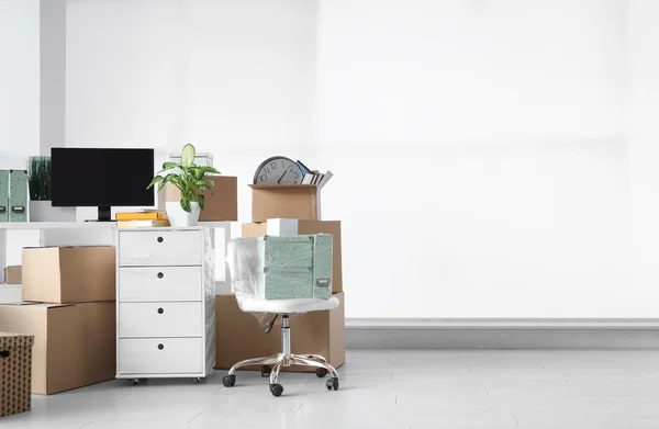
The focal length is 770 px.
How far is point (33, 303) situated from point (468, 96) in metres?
2.80

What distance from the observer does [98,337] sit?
382cm

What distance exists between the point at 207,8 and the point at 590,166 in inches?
104

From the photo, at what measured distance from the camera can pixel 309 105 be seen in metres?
4.95

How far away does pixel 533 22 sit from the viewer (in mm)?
4809

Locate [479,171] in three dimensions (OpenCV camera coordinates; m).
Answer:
(0.93, -0.27, 4.83)

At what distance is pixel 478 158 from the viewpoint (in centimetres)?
483

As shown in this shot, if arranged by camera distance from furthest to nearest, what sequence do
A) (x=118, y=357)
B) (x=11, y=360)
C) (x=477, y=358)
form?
1. (x=477, y=358)
2. (x=118, y=357)
3. (x=11, y=360)

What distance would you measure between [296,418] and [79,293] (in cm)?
139

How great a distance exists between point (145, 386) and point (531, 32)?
10.2 ft

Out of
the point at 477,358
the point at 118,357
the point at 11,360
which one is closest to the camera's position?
the point at 11,360

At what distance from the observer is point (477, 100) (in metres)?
4.84

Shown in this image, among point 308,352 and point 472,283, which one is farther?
point 472,283

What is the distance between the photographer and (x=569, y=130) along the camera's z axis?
4.78 m

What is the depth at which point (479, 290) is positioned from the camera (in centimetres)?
480

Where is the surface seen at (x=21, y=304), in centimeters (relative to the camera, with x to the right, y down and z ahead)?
(-148, 43, 373)

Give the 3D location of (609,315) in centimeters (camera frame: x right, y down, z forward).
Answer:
(170, 62, 472)

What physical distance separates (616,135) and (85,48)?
11.3ft

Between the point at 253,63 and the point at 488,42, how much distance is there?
58.9 inches

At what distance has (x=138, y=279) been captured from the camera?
3717 millimetres

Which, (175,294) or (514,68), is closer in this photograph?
(175,294)

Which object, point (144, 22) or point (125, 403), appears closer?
point (125, 403)

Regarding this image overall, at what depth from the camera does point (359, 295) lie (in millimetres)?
4875
